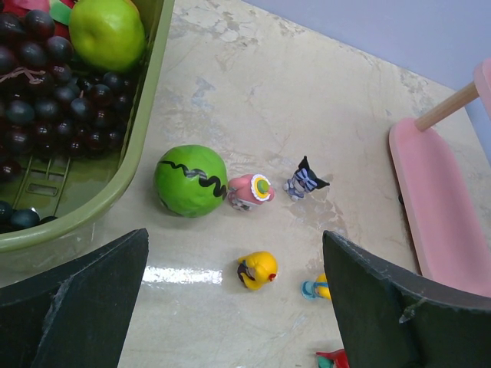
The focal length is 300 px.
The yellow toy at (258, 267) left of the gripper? No.
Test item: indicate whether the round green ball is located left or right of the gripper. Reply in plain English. To grasp the round green ball, the jaws have to slide left.
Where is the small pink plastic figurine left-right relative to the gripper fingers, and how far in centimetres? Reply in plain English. The left/right displacement of the small pink plastic figurine relative to the tool tip is 0.8 centimeters right.
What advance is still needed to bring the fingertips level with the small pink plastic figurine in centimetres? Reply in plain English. Counting only the direction the gripper points, the small pink plastic figurine is ahead of the jaw tips by 14.8 centimeters.
